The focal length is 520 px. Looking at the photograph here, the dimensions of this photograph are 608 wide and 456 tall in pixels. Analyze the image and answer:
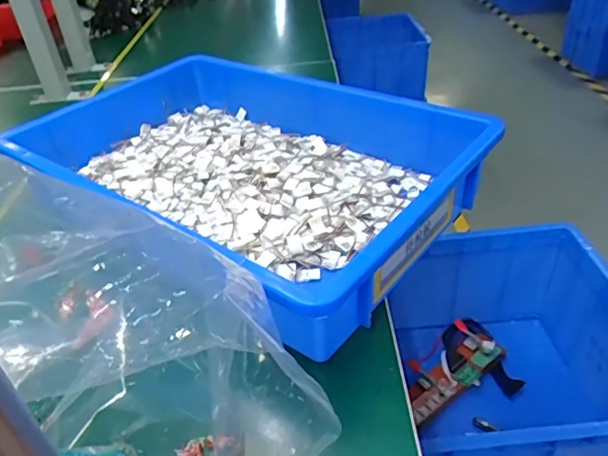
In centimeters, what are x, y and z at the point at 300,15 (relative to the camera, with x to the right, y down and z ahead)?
(-1.7, -99.6, 239.9)

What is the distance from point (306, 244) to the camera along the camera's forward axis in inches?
17.49

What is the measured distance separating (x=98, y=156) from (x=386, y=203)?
0.350 m

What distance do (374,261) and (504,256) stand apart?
0.714m

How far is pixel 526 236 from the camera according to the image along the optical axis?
3.102 ft

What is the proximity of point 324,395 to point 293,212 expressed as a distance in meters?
0.177

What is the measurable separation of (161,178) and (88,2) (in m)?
0.778

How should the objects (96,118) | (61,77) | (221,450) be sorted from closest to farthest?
(221,450)
(96,118)
(61,77)

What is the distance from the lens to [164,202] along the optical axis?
53.2 cm

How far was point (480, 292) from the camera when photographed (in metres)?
1.014

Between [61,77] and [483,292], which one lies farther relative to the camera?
[483,292]

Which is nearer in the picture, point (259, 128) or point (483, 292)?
point (259, 128)

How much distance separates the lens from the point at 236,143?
609 millimetres

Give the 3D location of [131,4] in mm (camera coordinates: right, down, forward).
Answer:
(-382, -497, 1136)

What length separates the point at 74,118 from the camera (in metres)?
0.595

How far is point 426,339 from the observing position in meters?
1.005

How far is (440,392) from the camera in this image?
0.894m

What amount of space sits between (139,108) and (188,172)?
13.5 centimetres

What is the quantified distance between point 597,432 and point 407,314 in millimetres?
432

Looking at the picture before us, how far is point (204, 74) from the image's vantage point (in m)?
0.692

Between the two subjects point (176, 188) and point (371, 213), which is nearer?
point (371, 213)

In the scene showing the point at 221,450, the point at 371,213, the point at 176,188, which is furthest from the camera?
the point at 176,188

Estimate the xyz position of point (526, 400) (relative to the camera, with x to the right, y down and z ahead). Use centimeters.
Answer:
(39.6, 30.7, 92.2)
